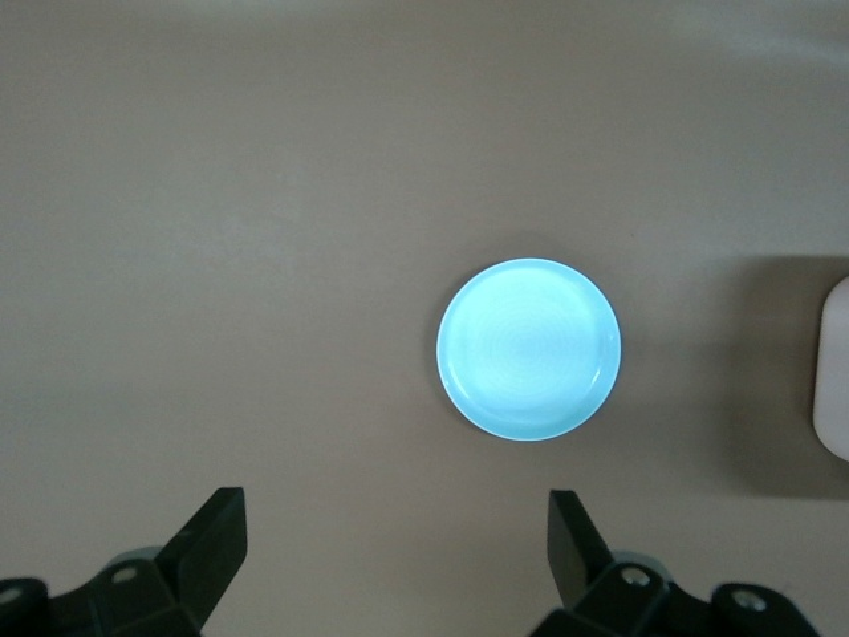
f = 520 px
Input: How far should you strafe to line up with the blue plate at pixel [528, 345] in cm? Answer in JSON. Count left as positive.
Output: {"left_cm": -11.4}
Input: How far must the end effector move forward until its tips are level with the blue plate at pixel [528, 345] in cm? Answer in JSON.
Output: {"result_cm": 37.5}
